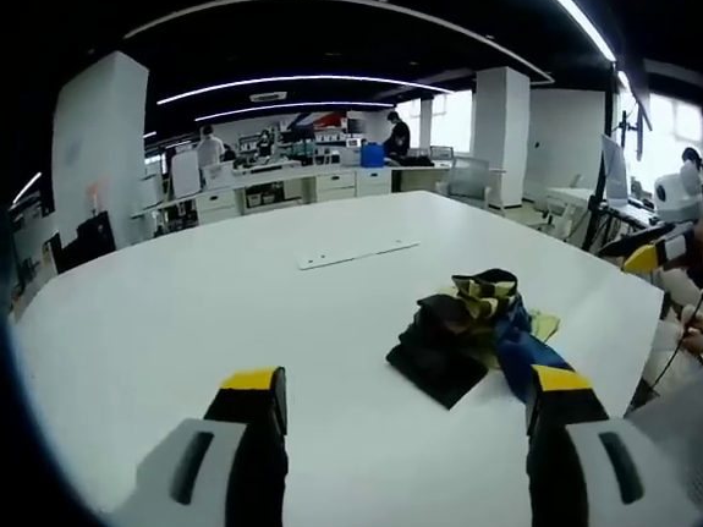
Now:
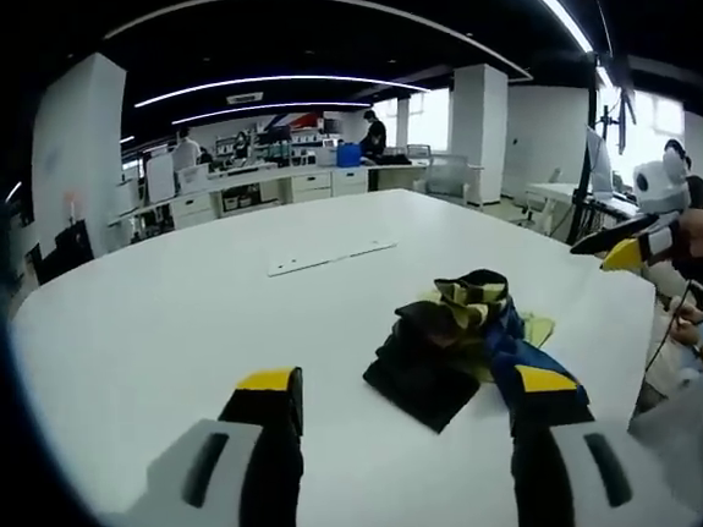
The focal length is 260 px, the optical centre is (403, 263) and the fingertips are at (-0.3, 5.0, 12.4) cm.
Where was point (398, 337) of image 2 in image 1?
[419, 325]
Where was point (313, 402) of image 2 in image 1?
[333, 385]
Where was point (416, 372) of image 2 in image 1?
[432, 355]
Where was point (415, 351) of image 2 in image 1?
[432, 336]
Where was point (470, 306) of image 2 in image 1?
[482, 299]
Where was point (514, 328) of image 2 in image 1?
[520, 321]
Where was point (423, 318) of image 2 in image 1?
[441, 308]
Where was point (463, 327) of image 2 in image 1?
[475, 317]
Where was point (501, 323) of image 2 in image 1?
[509, 316]
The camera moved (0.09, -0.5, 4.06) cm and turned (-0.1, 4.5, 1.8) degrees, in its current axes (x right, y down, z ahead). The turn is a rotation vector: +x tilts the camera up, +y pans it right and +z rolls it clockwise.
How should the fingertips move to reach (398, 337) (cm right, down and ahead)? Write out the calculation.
In image 1: (419, 325)
Lens distortion: too large to triangulate
Depth ≈ 26.7 cm
Right of the camera ≈ -0.5 cm
Down from the camera ≈ 7.9 cm
From the fingertips = (right, down, depth) − fingertips = (-0.5, 7.9, 26.7) − (-0.3, 5.0, 12.4) = (-0.2, 2.9, 14.3) cm
Between the fingers? no
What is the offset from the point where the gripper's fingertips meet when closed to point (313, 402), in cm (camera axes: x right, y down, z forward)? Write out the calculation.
In image 1: (333, 385)
Lens distortion: too large to triangulate
Depth ≈ 22.1 cm
Right of the camera ≈ -9.0 cm
Down from the camera ≈ 13.9 cm
From the fingertips = (right, down, depth) − fingertips = (-9.0, 13.9, 22.1) − (-0.3, 5.0, 12.4) = (-8.7, 8.9, 9.7) cm
Between the fingers? no
